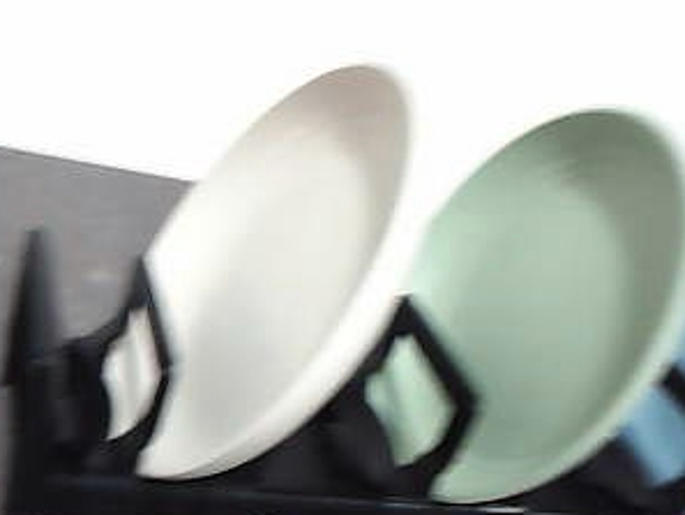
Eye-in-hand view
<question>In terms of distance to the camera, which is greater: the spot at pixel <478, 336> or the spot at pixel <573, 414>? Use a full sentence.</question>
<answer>When the spot at pixel <478, 336> and the spot at pixel <573, 414> are compared by camera distance, the farther is the spot at pixel <478, 336>.</answer>
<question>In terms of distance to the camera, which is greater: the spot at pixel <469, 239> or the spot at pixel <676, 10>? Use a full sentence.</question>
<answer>When the spot at pixel <469, 239> and the spot at pixel <676, 10> are compared by camera distance, the farther is the spot at pixel <676, 10>.</answer>
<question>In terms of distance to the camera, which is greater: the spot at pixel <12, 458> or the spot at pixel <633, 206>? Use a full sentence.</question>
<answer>When the spot at pixel <12, 458> and the spot at pixel <633, 206> are compared by camera distance, the farther is the spot at pixel <633, 206>.</answer>
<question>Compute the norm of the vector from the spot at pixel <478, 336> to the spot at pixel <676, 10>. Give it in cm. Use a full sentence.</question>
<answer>Measured in 3D, the distance from the spot at pixel <478, 336> to the spot at pixel <676, 10> is 44.2 centimeters.</answer>
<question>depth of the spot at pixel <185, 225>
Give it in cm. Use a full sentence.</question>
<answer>The spot at pixel <185, 225> has a depth from the camera of 52.0 centimeters.</answer>
